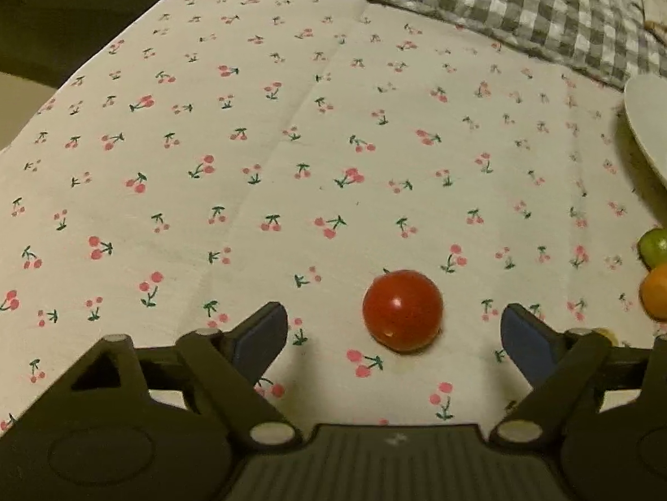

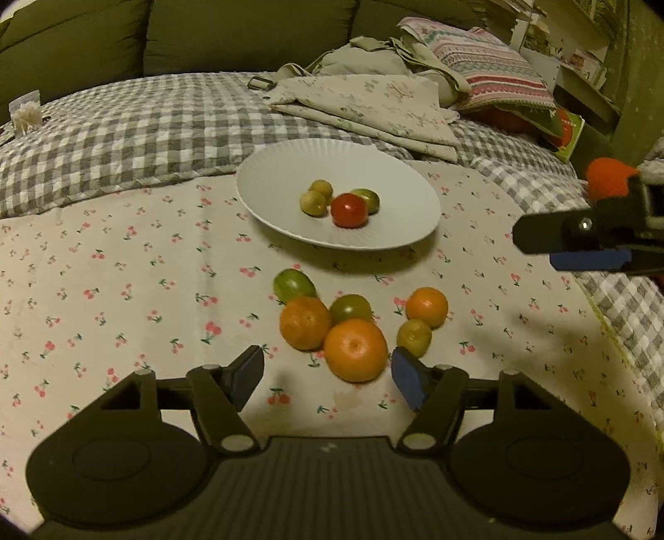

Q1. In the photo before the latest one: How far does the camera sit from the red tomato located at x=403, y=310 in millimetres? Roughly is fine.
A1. 181 mm.

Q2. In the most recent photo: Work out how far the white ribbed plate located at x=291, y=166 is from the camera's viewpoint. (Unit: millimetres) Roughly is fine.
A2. 346 mm.

